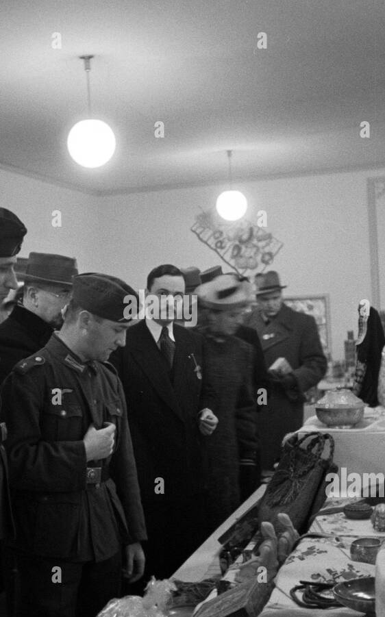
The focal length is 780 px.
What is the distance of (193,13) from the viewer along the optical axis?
9.28ft

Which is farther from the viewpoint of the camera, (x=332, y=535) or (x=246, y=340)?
(x=246, y=340)

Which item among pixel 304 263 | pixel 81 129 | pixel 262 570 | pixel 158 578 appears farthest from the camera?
pixel 304 263

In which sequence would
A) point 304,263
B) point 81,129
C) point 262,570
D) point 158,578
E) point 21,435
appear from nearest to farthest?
point 262,570
point 21,435
point 158,578
point 81,129
point 304,263

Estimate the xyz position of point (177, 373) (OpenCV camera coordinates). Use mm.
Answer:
(-48, 214, 2566)

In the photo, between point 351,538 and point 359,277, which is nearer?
point 351,538

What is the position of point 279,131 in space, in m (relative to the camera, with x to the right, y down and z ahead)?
(0.44, -0.89, 4.01)

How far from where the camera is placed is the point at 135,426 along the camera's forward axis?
8.33 ft

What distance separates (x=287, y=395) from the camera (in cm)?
321

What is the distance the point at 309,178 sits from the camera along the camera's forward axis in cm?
409

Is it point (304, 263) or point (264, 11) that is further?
point (304, 263)

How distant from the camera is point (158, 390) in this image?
2.51 m

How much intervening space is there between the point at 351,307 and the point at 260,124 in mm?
1118

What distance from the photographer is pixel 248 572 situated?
57.2 inches

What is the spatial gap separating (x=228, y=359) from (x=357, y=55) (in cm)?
145

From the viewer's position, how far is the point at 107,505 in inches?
71.4

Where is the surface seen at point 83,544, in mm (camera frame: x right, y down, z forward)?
(-240, 521, 1709)

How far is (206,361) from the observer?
2.73 m

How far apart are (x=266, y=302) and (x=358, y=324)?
1070 mm

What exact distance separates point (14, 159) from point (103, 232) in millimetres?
672

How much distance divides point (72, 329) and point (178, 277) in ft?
2.56

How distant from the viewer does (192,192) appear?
3541 millimetres

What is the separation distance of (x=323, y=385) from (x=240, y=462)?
7.65 feet
